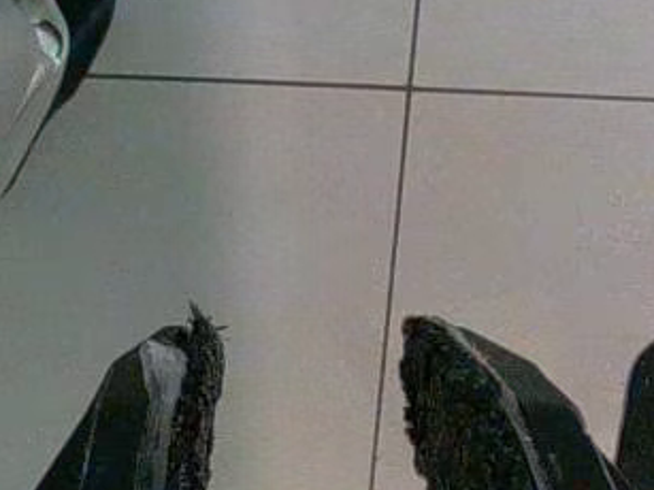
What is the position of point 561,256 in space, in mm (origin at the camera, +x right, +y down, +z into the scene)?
(187, 8, 719)

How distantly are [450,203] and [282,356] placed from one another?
0.179 meters

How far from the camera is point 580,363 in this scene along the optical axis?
0.741 metres

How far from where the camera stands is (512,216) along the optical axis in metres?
0.704

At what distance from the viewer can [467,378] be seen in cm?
9.6

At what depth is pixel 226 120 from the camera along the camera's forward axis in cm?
63.6

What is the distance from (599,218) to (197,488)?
67.5cm

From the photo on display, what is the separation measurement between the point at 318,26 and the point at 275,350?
0.250 metres

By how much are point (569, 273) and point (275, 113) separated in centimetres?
27.5

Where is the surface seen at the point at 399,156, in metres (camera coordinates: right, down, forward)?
(0.054, -0.069, 0.673)

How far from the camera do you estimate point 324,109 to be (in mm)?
652

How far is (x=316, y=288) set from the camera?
2.234 feet

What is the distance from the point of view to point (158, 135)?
2.056 feet

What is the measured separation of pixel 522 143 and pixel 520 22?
0.092 meters

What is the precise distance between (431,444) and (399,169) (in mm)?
572

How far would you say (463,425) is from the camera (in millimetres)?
97

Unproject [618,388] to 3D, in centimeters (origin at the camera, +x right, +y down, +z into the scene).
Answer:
(24.1, 11.9, 75.0)

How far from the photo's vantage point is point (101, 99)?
2.005 ft
